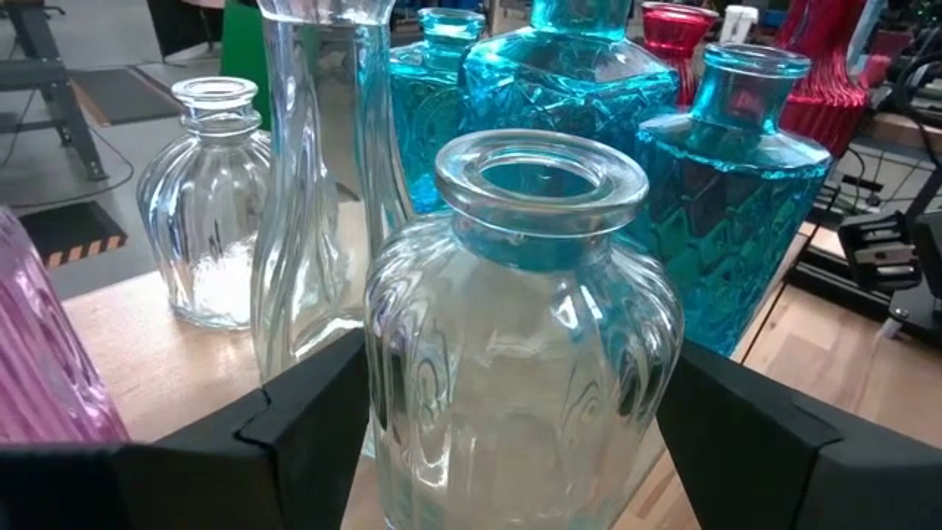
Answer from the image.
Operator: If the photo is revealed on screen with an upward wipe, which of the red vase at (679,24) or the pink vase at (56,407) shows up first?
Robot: the pink vase
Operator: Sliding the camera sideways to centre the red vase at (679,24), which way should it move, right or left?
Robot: right
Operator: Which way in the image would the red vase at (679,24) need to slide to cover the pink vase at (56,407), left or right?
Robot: left
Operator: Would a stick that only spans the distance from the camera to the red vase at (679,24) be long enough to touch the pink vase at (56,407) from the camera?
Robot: yes
